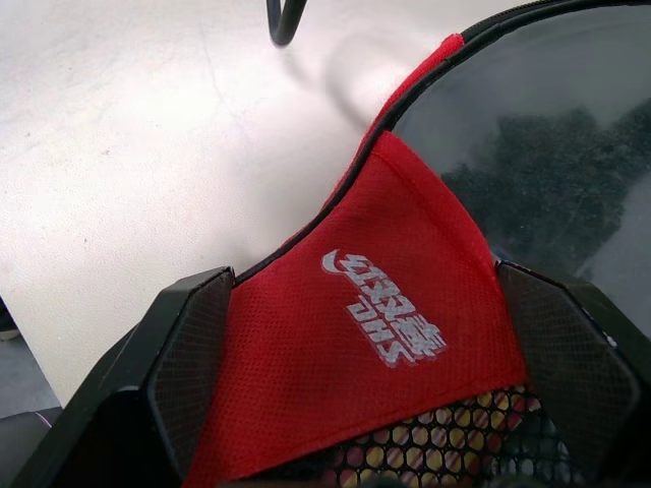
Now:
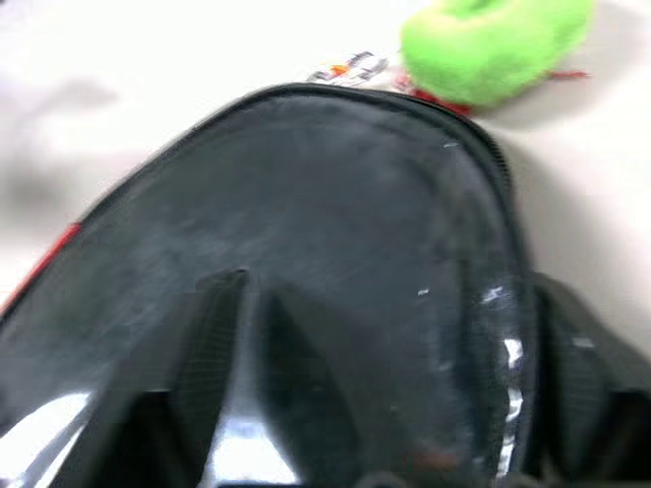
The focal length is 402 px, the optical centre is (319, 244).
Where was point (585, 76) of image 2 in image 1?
out of view
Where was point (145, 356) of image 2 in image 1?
on the gripper
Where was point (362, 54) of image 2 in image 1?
out of view
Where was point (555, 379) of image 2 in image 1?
on the gripper
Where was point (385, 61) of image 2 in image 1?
out of view
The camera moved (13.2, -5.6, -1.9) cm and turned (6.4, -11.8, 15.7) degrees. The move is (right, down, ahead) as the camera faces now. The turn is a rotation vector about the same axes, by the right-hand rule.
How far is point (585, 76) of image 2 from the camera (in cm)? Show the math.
Match in image 1: out of view, so can't triangulate
Depth ≈ 14.2 cm
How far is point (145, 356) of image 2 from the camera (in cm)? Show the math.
Match in image 1: it moves with the camera, so can't triangulate
Depth ≈ 6.7 cm
